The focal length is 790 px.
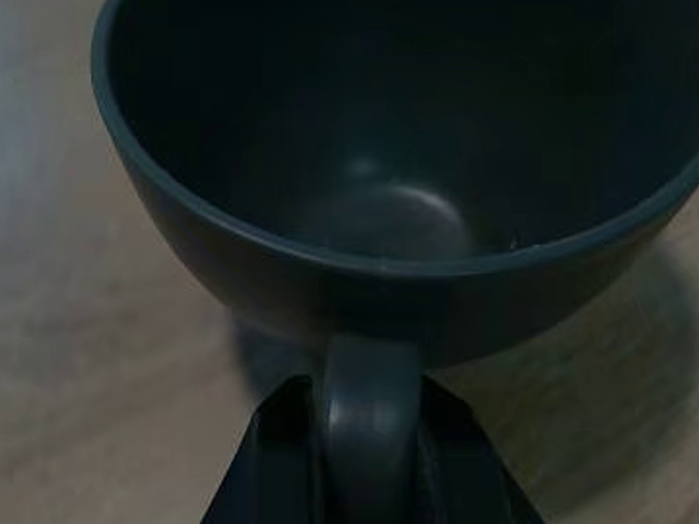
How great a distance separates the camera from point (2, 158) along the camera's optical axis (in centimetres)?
21.5

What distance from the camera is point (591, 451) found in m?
0.16

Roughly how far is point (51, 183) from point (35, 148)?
16 mm

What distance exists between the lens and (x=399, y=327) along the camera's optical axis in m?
0.10

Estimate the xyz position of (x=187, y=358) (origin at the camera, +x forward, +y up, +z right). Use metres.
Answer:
(0.176, -0.021, -0.037)

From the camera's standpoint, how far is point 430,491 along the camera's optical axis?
8.0 cm

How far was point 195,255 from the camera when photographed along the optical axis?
104 millimetres

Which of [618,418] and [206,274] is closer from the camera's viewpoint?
[206,274]

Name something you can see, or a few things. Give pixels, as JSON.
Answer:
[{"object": "dark grey cup", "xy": [416, 72]}]

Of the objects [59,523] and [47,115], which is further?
[47,115]

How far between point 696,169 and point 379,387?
0.04m

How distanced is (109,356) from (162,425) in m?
0.02

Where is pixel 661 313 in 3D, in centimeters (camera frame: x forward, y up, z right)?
(18.0, -1.1, 6.7)

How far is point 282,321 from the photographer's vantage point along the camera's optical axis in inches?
4.20

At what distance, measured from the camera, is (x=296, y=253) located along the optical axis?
0.295 feet

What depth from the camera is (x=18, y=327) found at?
0.18m
